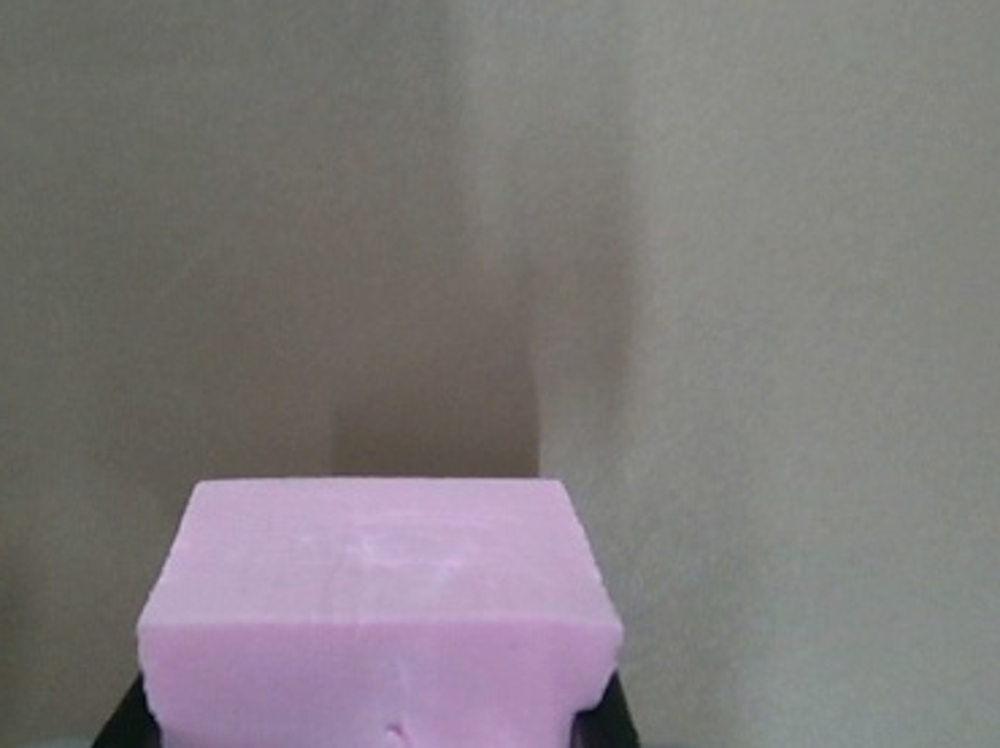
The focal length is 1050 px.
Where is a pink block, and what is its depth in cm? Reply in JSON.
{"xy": [377, 652], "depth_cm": 12.6}
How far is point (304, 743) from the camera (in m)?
0.128
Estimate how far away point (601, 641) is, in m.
0.129
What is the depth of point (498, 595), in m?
0.133
